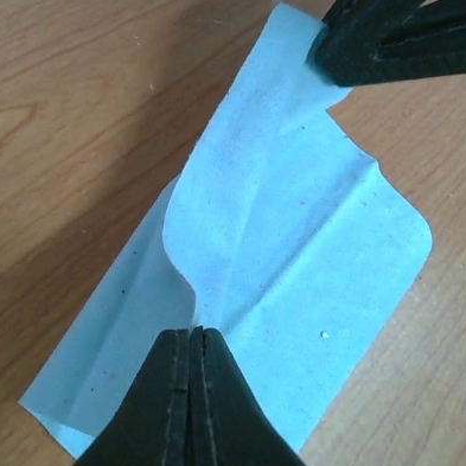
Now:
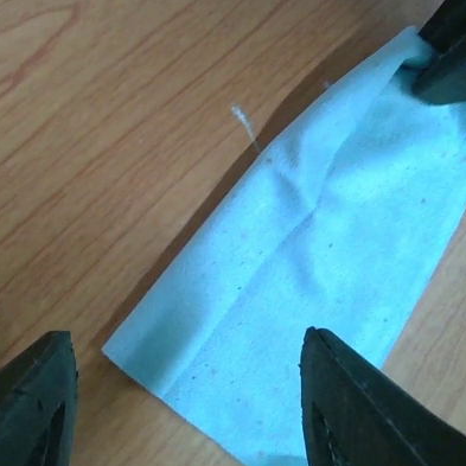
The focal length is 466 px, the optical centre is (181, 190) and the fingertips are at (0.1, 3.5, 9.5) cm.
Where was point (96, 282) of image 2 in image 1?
[27, 366]
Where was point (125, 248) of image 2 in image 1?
[59, 333]
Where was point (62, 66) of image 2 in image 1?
[15, 159]
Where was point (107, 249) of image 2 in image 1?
[41, 333]
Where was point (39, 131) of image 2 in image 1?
out of view
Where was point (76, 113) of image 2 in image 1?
[25, 202]
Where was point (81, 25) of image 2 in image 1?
[37, 122]
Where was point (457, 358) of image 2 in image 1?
[389, 459]
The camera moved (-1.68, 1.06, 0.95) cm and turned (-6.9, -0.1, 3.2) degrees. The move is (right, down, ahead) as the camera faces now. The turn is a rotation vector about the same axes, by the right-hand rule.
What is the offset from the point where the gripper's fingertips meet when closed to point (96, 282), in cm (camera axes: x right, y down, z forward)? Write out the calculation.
Same point in image 1: (27, 366)
Lens distortion: small
With the camera's turn undone = (27, 366) rotated by (6.9, 0.1, -3.2) degrees = (42, 312)
Parallax in x = 42 - 96 = -54 px
Pixels from centre = 42 - 181 = -139 px
Depth = (focal length · move right - pixels from centre · move ahead) / parallax = (466 · (-1.68) - (-139) · 0.95) / (-54) = (-782.88 - (-132.05)) / (-54) = -650.83 / (-54) = 12.1 cm
Right of the camera = (x - centre x) · depth / focal length = (96 - 181) · 12.1 / 466 = -2.2 cm
Down from the camera = (y - centre y) · depth / focal length = (282 - 190) · 12.1 / 466 = 2.4 cm
Offset = (right, down, depth) - fingertips = (-2.2, 2.4, 12.1) - (0.1, 3.5, 9.5) = (-2.3, -1.1, 2.6) cm
If I closed now, would that point be between the fingertips? no
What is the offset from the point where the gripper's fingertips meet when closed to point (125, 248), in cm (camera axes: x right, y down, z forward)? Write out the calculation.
Same point in image 1: (59, 333)
Lens distortion: small
With the camera's turn undone = (59, 333) rotated by (6.9, 0.1, -3.2) degrees = (70, 280)
Parallax in x = 70 - 125 = -55 px
Pixels from centre = 70 - 181 = -111 px
Depth = (focal length · move right - pixels from centre · move ahead) / parallax = (466 · (-1.68) - (-111) · 0.95) / (-55) = (-782.88 - (-105.45)) / (-55) = -677.43 / (-55) = 12.3 cm
Right of the camera = (x - centre x) · depth / focal length = (125 - 181) · 12.3 / 466 = -1.5 cm
Down from the camera = (y - centre y) · depth / focal length = (248 - 190) · 12.3 / 466 = 1.5 cm
Offset = (right, down, depth) - fingertips = (-1.5, 1.5, 12.3) - (0.1, 3.5, 9.5) = (-1.6, -2.0, 2.8) cm
If I closed now, would that point be between the fingertips? no
